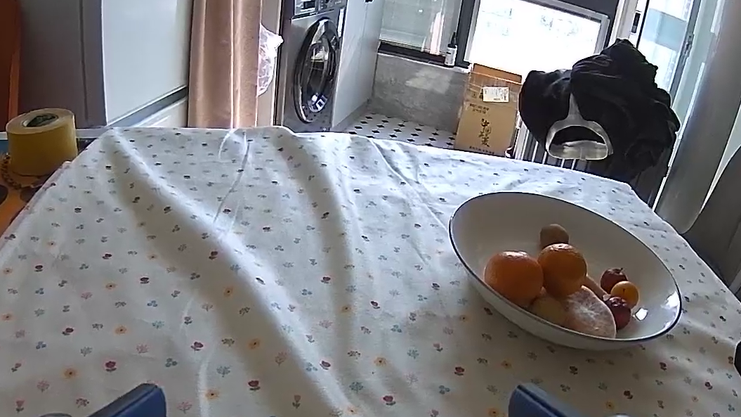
Is the orange at column 511, row 275 too wide to go between the gripper's fingers at their full opening of 20 mm? (yes/no)

Yes.

In the picture, is the small round brown-yellow fruit at column 624, row 287 further left or further right than the white plate at column 503, row 221?

right

which way does the small round brown-yellow fruit at column 624, row 287 move in the image to get to the white plate at column 503, row 221, up or down?

up

